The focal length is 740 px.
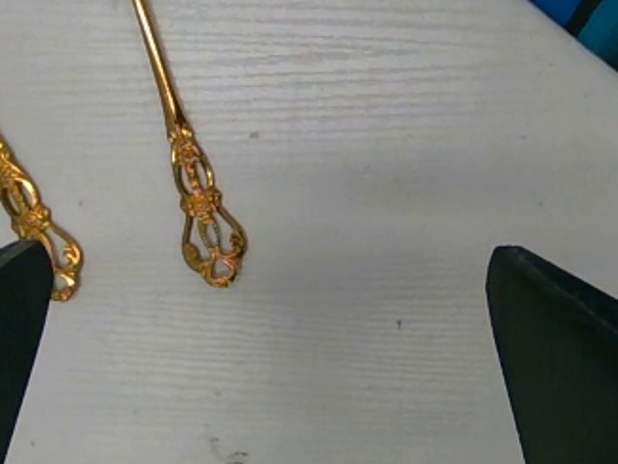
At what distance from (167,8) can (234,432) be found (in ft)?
0.558

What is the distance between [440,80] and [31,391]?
0.206 m

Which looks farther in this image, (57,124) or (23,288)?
(57,124)

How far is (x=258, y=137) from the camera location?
28.6cm

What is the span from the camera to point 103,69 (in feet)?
0.935

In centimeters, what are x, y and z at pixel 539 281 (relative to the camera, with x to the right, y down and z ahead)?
(3.7, 0.8, 11.9)

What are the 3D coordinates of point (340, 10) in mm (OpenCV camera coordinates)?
(12, -85, 278)

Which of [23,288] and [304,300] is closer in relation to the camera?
[23,288]

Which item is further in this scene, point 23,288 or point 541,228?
point 541,228

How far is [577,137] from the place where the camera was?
0.280 meters

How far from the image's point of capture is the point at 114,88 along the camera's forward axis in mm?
286

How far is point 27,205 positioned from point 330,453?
156 millimetres

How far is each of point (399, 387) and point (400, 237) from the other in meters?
0.059

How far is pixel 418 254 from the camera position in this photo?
29.0 cm

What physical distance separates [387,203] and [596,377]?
0.632ft

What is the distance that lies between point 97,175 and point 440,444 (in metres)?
0.172

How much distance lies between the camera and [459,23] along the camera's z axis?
0.907ft

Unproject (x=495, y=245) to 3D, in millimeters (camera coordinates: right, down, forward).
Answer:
(72, 5, 288)

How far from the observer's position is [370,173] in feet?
0.938

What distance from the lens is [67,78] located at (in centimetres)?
28.6

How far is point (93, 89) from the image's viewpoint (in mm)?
286
